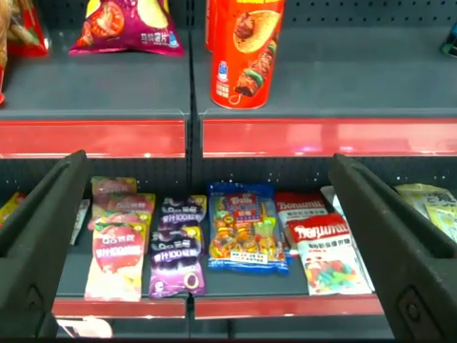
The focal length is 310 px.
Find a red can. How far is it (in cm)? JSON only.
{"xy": [248, 28], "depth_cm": 28.1}
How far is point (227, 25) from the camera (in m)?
0.291
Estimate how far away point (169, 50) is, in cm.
45.6
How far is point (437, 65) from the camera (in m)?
0.429
